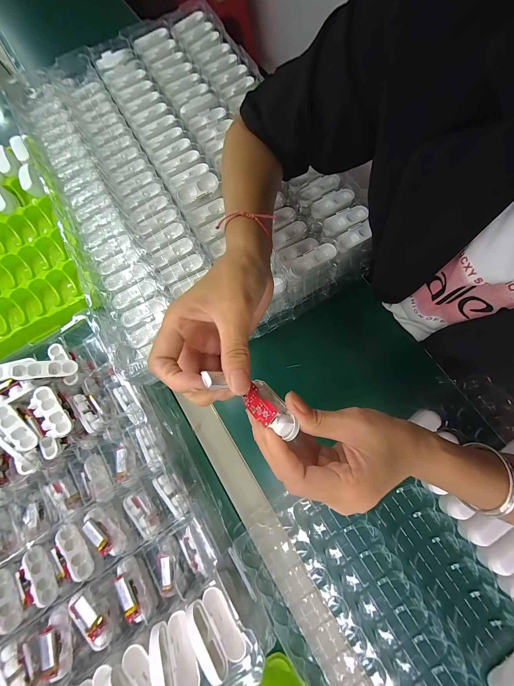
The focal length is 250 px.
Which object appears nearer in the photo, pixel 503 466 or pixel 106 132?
pixel 503 466

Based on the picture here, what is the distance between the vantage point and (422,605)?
0.877 feet

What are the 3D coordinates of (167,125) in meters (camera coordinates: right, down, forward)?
(-0.143, -0.357, 0.417)

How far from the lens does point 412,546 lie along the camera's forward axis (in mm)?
296

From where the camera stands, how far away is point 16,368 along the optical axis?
309 millimetres

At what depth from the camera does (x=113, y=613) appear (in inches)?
11.54

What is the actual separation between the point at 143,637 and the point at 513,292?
18.81 inches

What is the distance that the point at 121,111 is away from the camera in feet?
1.44

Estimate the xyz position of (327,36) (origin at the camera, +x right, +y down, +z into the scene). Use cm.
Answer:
(5.7, -23.9, 19.3)

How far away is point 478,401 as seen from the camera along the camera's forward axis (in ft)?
1.05

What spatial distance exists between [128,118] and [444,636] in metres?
0.83

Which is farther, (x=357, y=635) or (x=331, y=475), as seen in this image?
(x=357, y=635)

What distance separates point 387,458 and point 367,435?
0.062 feet

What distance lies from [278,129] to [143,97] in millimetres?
353

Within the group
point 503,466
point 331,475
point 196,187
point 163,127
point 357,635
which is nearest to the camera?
point 331,475

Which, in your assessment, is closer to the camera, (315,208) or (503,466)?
(503,466)

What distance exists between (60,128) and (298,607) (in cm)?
81.0

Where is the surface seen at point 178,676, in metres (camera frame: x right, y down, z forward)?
(-0.076, 0.333, 0.252)

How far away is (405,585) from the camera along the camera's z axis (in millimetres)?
282

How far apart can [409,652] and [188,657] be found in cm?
24.3

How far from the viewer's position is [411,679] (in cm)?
26.8

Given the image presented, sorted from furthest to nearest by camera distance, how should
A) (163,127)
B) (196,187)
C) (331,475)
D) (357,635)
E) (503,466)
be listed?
(163,127)
(196,187)
(357,635)
(503,466)
(331,475)

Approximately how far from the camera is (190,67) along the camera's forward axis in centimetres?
44.7
